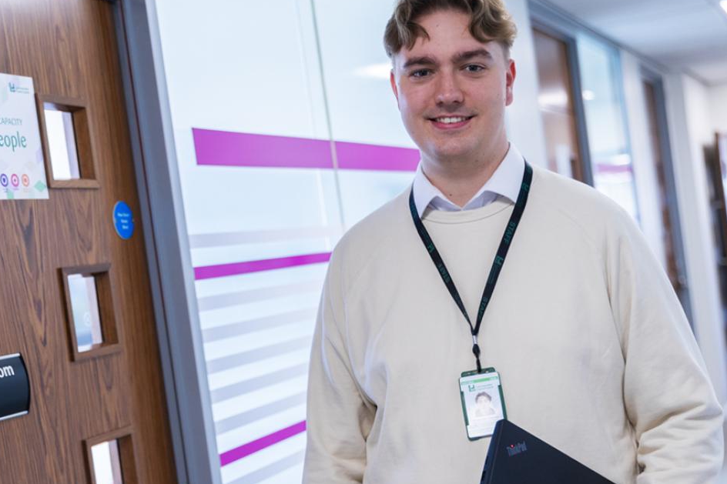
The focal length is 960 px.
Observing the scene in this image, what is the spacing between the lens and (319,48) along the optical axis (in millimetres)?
3011

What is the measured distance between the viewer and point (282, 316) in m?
2.66

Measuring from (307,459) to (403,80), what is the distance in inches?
27.0

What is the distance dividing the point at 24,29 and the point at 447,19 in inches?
35.9

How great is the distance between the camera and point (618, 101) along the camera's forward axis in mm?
6531

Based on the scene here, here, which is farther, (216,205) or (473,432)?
(216,205)

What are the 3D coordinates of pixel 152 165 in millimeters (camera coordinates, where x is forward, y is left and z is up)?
(2261, 496, 181)

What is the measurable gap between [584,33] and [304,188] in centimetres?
351

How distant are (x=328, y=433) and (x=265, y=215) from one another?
1.04 metres

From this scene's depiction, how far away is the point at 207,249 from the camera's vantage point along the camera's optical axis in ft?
7.74

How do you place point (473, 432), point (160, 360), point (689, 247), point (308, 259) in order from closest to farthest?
point (473, 432), point (160, 360), point (308, 259), point (689, 247)

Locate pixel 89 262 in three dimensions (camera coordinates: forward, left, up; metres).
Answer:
(2.06, 0.58, -0.04)

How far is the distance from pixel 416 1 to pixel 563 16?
3960 millimetres

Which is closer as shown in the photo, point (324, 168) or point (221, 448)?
point (221, 448)

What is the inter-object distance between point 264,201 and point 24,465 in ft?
3.29

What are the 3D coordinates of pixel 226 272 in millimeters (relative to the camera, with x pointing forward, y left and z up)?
(2419, 346, -76)

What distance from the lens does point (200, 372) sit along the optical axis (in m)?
2.25

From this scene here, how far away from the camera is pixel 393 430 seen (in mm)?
1562

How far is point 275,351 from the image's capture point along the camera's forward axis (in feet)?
8.54

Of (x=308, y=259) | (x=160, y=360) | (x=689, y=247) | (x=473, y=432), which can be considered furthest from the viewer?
(x=689, y=247)

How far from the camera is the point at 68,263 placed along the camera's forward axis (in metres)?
2.01

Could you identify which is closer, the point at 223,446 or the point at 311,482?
the point at 311,482

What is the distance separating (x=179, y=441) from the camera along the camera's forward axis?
7.44 ft
